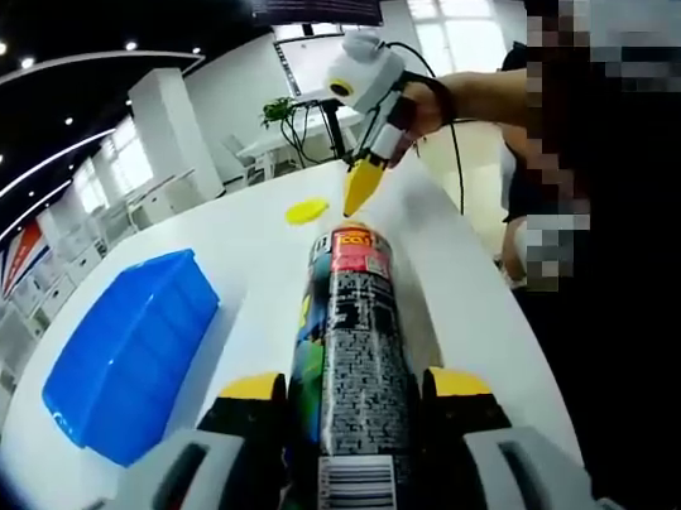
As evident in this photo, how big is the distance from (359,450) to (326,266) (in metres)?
0.11

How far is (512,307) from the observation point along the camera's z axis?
0.17m

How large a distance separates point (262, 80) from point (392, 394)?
4901 millimetres

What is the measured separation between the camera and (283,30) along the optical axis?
10.484 feet

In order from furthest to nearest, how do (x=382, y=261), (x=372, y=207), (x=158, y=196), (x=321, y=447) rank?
(x=158, y=196), (x=372, y=207), (x=382, y=261), (x=321, y=447)

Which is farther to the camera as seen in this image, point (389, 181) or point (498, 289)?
point (389, 181)

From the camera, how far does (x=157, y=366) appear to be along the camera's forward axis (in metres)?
0.17

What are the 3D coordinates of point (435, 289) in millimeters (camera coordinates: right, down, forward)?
(81, 30, 217)

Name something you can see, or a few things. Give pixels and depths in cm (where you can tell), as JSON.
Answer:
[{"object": "chip container", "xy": [350, 320], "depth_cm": 11.6}, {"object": "yellow lid", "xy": [307, 211], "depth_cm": 42.1}, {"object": "blue box", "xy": [130, 350]}]

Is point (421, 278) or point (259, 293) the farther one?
point (259, 293)

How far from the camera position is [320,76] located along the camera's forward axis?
0.73 meters

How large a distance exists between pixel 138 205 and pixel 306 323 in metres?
3.01

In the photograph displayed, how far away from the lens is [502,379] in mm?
132

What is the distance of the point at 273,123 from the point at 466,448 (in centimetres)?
311.7

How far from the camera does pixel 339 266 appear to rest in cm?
15.6

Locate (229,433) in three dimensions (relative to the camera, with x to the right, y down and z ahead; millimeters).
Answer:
(-34, 54, 62)

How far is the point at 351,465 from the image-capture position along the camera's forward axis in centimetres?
6.3

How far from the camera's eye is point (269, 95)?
3.83m
